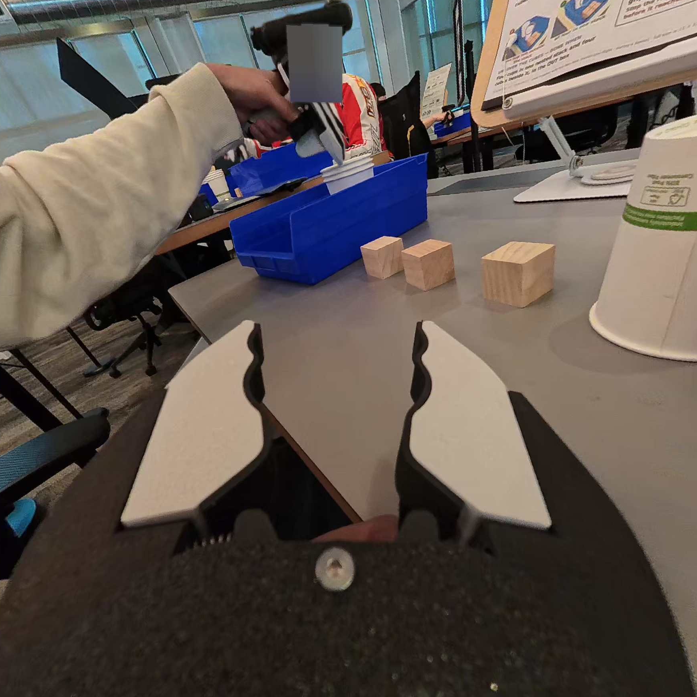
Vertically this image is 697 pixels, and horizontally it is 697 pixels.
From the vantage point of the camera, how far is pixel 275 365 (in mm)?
303

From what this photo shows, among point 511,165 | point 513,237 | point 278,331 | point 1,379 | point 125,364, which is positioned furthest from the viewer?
point 511,165

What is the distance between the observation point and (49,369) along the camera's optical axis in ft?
9.34

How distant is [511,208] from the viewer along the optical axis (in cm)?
49.6

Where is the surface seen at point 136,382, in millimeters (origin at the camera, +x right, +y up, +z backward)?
(-1426, -220, -2113)

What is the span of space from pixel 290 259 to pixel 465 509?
1.349 feet

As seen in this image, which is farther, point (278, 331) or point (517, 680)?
point (278, 331)

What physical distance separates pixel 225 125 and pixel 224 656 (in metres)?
0.52

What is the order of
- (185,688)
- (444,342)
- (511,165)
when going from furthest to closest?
(511,165) > (444,342) > (185,688)

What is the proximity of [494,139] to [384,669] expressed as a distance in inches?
123.63

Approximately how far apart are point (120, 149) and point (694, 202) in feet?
1.57

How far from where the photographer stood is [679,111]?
180.6 cm

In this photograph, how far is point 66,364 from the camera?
2834 mm

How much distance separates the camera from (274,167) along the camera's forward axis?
37.07 inches

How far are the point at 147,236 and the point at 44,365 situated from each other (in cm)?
373.2

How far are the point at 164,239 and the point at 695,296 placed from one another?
0.48 m

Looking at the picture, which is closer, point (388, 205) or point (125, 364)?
point (388, 205)

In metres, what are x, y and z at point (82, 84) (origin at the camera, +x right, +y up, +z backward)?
(-0.880, 0.874, -1.022)

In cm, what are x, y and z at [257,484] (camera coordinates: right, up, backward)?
(-2.0, -2.9, -7.0)

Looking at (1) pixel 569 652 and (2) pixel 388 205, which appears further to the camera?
(2) pixel 388 205

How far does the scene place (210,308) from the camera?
20.02 inches

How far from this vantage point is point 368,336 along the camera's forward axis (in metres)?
0.30

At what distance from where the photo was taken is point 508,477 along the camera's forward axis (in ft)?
0.23
